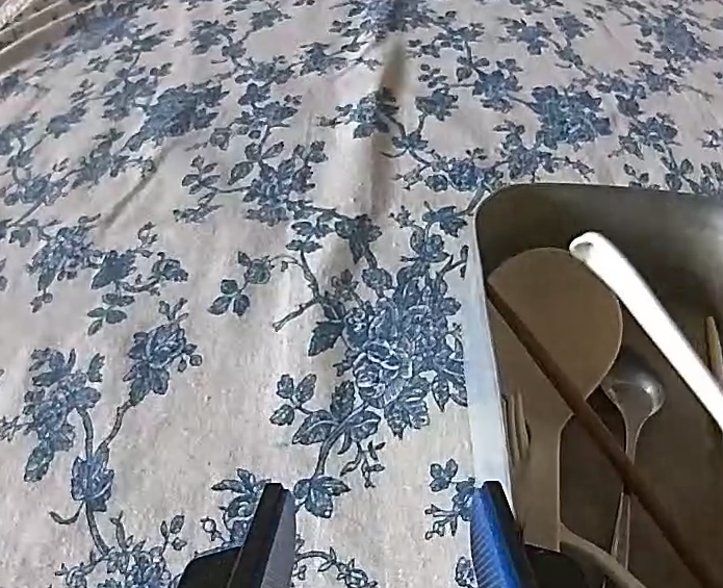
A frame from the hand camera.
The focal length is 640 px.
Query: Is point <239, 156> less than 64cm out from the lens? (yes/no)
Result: yes
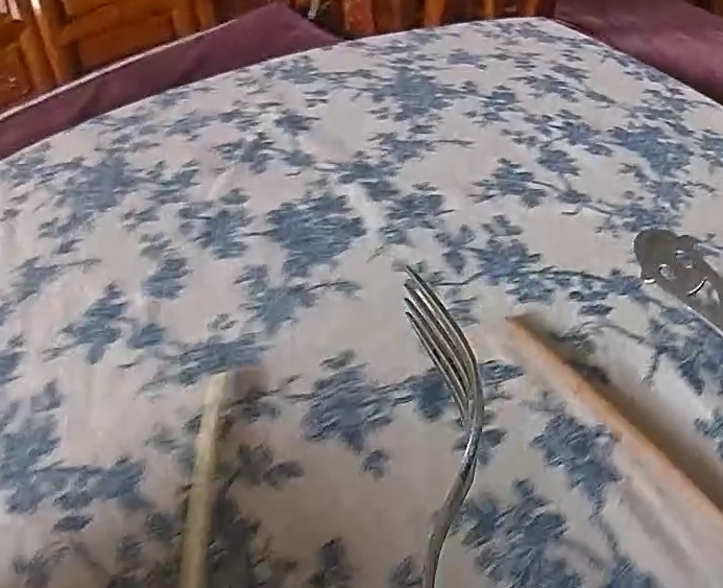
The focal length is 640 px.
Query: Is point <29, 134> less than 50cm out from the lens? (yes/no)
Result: no
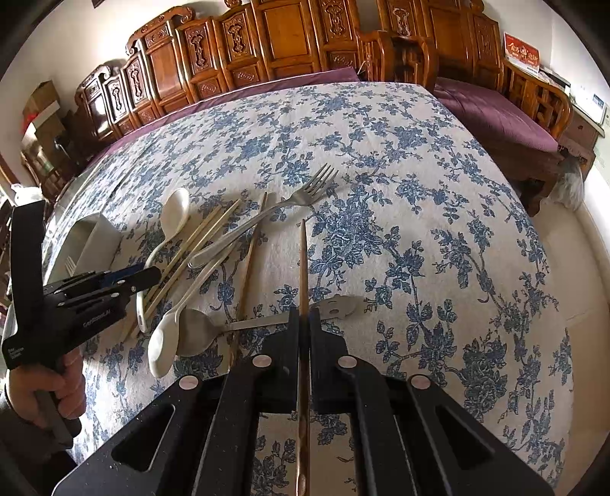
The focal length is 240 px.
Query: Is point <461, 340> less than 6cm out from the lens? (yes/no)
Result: no
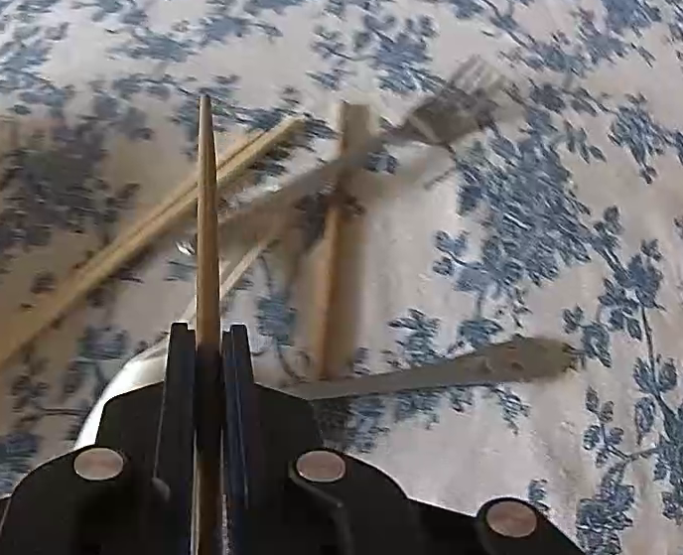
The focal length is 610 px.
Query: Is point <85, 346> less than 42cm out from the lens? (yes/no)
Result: yes
